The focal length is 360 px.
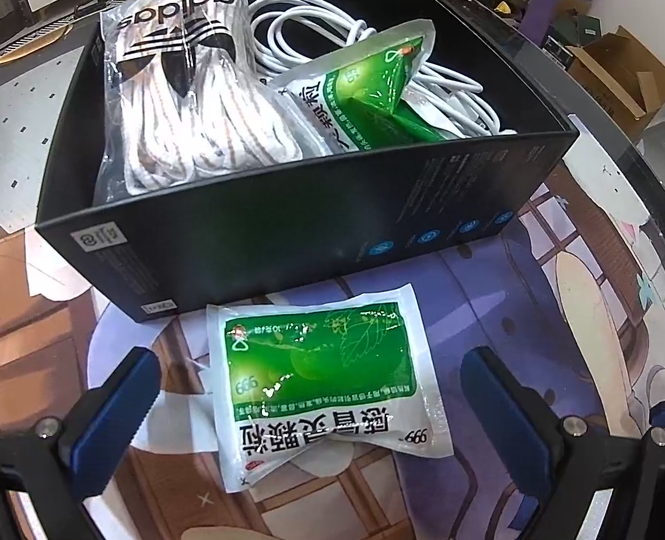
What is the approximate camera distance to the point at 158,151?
0.300 feet

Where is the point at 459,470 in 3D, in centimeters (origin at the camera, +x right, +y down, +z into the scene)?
(5.1, 8.0, 12.0)

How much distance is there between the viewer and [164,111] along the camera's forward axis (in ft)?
0.300

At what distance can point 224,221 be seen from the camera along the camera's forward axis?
0.290 ft

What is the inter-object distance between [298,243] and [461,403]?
9.1cm

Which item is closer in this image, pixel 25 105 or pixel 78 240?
pixel 78 240

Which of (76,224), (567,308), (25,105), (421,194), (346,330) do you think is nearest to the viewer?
(76,224)

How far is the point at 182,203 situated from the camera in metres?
0.076

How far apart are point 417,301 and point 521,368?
5.9 centimetres

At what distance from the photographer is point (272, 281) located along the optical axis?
131mm

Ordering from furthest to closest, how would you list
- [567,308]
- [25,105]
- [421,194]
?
[25,105]
[567,308]
[421,194]

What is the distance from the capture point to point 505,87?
128 millimetres

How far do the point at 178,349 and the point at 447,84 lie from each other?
0.146 meters

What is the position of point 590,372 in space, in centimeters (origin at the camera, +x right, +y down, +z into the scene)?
(13.1, 5.4, 14.2)

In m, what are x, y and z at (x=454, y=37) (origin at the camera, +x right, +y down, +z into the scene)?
(0.062, -0.113, 0.142)

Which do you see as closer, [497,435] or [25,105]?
[497,435]

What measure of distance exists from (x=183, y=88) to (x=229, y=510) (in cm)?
14.3

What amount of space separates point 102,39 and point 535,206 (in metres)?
0.239

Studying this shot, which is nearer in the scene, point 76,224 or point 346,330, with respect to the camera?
point 76,224

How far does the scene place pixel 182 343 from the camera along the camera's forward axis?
128 mm

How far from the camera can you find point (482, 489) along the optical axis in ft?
0.382

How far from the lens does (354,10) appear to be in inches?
5.79

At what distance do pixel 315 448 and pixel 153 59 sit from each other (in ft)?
0.472
